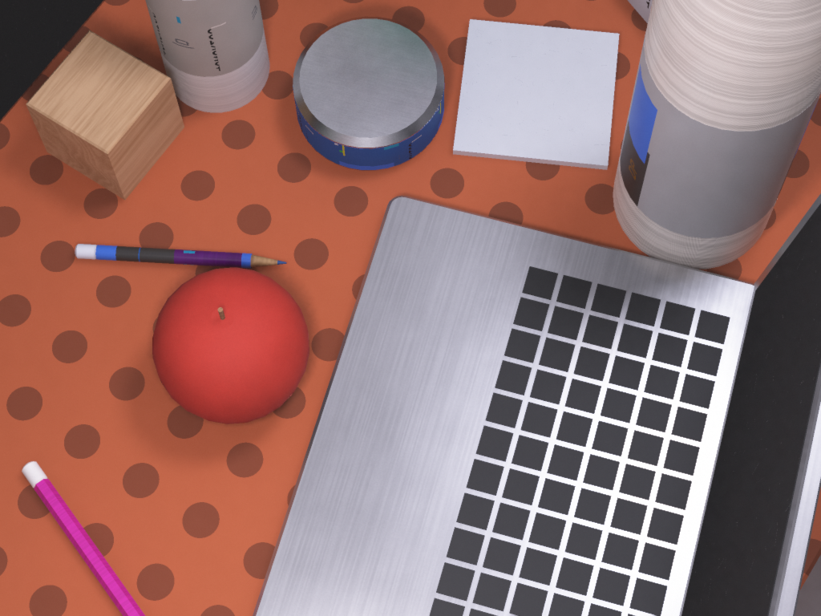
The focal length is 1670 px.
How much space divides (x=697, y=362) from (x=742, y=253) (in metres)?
0.075

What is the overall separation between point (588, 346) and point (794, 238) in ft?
0.411

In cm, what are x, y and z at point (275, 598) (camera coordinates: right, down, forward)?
(-6.8, 14.6, 84.0)

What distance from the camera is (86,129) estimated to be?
0.897 m

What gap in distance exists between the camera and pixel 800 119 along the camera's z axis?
0.789 meters

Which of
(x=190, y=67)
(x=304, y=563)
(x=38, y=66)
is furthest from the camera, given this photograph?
(x=38, y=66)

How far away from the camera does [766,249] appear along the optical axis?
92.5 centimetres

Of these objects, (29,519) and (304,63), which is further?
(304,63)

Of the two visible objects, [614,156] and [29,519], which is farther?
[614,156]

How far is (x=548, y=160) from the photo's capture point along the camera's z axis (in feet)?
3.099

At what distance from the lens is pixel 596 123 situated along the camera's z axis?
0.952 meters

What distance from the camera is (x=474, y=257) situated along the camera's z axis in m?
0.913

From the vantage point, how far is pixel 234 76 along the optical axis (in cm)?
93.4

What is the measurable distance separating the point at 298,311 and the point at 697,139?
0.220 meters

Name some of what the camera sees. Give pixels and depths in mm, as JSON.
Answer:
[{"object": "can", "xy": [369, 93], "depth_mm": 927}, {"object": "pen", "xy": [172, 256], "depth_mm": 920}]

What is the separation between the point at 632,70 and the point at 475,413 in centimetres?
23.5

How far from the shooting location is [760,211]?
0.874 m

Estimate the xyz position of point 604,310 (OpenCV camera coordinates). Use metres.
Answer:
(0.104, 0.001, 0.898)
